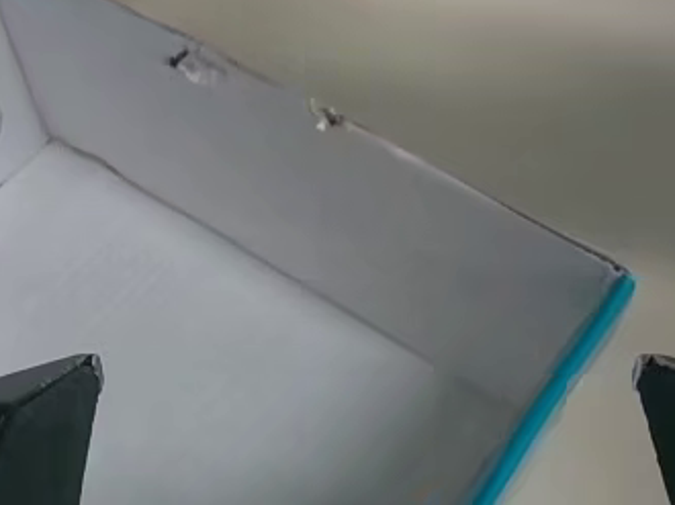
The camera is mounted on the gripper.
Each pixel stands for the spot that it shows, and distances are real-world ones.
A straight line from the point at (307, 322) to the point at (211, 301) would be 3.2 cm long.
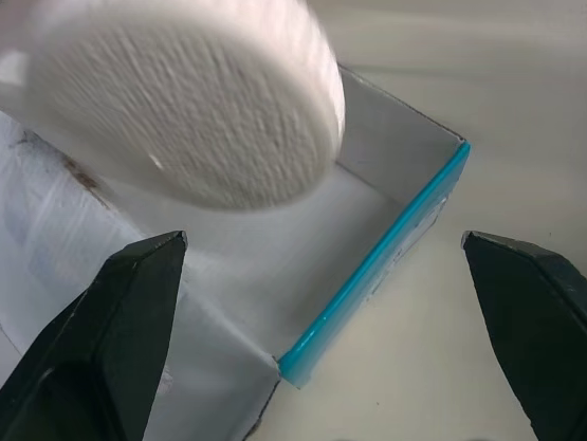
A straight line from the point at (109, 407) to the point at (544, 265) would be 7.7 cm long.
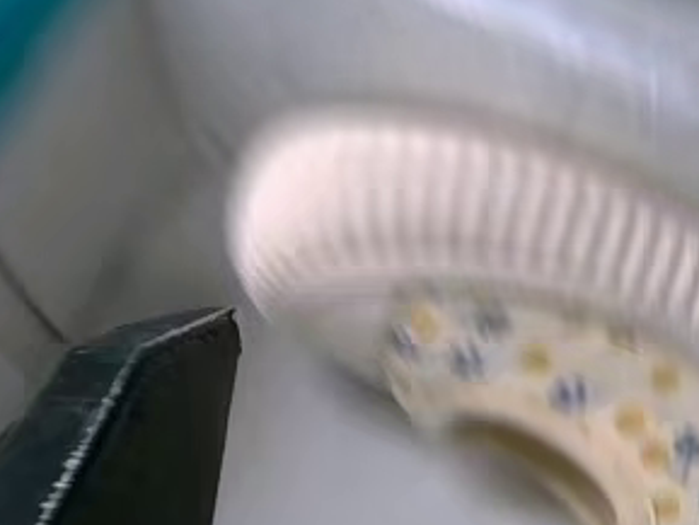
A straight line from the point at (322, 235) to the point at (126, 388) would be 8.9 cm long.
